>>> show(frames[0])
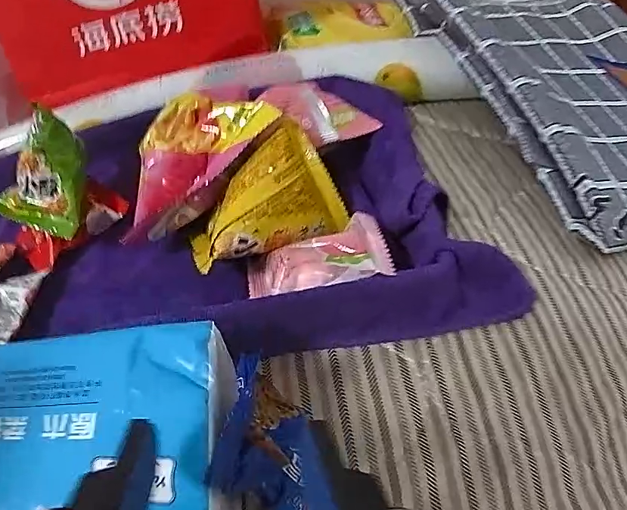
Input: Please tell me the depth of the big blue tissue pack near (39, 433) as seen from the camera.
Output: 5 in
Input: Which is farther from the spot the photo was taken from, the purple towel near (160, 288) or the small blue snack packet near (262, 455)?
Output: the purple towel
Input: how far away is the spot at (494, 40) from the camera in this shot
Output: 12 in
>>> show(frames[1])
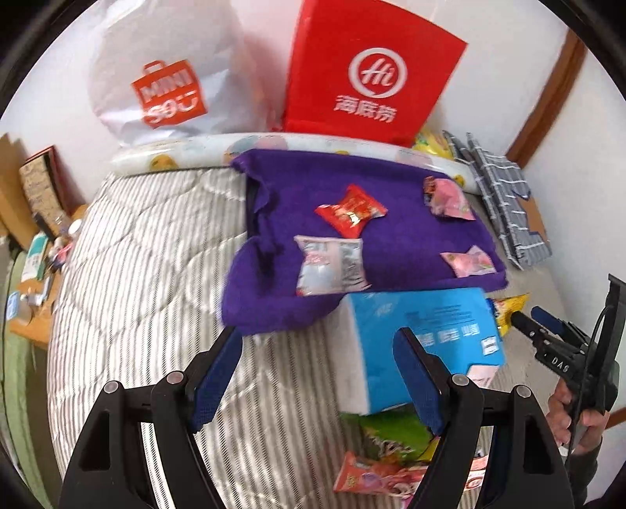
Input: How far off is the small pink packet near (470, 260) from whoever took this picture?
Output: 10 in
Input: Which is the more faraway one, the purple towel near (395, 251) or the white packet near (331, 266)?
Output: the purple towel
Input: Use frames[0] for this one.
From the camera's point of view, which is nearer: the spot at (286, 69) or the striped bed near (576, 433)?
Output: the striped bed near (576, 433)
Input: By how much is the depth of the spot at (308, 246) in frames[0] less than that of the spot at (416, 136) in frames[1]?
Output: 6 in
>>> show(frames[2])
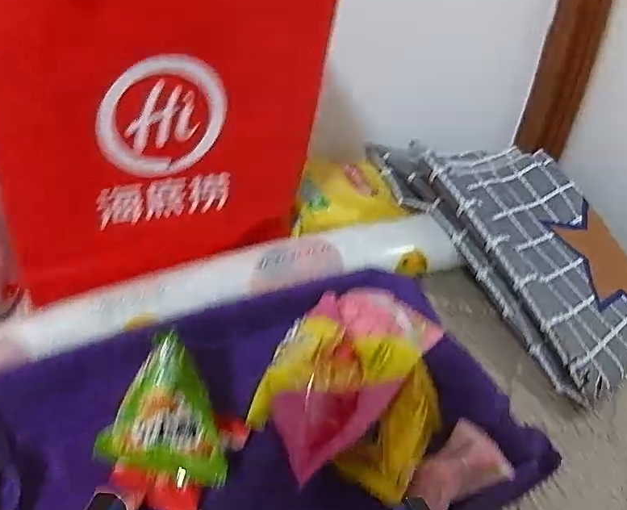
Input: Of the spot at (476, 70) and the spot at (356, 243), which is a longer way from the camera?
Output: the spot at (476, 70)
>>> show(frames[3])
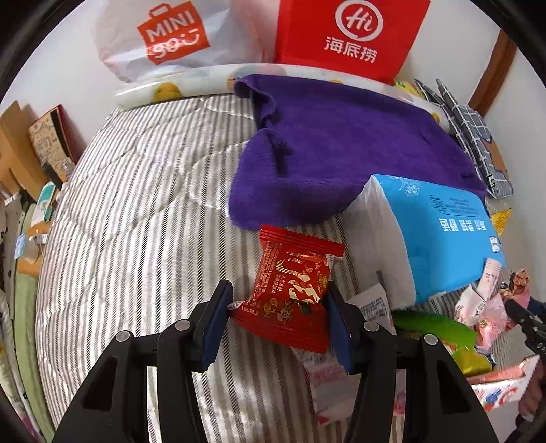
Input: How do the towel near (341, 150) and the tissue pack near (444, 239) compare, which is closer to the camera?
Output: the tissue pack
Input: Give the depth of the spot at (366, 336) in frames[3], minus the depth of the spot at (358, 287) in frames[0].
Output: -5 in
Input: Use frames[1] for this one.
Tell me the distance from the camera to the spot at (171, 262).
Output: 8 in
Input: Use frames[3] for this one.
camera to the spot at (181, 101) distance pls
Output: 9 in
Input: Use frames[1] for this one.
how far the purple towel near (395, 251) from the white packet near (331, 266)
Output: 4 in
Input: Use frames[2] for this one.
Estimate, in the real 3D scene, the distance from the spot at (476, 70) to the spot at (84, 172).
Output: 20 in
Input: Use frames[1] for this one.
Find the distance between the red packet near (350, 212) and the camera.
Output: 10 in
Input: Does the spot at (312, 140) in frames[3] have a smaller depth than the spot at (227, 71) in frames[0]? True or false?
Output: true
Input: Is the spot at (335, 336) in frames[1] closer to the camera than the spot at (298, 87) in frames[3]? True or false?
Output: true
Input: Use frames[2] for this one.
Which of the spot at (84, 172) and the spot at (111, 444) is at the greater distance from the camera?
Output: the spot at (84, 172)
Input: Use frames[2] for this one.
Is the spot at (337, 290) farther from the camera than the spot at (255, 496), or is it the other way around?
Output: the spot at (337, 290)
